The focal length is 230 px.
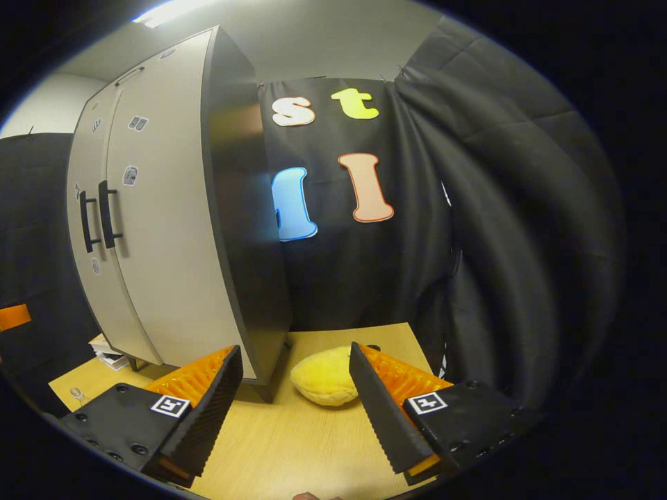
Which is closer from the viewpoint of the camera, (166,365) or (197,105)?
(197,105)

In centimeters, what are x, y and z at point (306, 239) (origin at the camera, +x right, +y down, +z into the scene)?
(-8.8, -3.8, 72.3)

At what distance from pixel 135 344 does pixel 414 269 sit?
0.931 meters

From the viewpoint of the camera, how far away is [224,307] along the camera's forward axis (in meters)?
0.298

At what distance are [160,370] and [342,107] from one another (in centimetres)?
138.1

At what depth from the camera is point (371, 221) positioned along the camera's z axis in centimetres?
76.9

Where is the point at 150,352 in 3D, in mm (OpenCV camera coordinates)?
(-409, 274, 322)

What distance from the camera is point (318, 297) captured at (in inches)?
29.85

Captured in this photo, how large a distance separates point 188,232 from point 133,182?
6.58 inches

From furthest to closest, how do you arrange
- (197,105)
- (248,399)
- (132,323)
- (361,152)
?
(361,152) → (248,399) → (132,323) → (197,105)

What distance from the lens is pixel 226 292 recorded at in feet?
0.961

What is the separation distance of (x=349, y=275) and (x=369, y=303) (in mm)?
149

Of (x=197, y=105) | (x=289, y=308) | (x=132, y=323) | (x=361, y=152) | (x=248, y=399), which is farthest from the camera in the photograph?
(x=361, y=152)

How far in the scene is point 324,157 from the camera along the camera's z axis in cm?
75.7

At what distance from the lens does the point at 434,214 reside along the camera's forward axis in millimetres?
787

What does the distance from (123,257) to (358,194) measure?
72.5 centimetres

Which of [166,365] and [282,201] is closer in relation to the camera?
[166,365]

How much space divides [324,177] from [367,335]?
638 millimetres

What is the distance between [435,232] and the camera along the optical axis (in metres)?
0.788

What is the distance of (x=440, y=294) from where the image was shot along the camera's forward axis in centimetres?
80.1

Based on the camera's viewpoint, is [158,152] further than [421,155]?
No

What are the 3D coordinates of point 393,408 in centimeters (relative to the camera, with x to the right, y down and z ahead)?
(3.0, 7.4, 6.7)

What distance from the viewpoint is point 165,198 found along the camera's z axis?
0.847ft
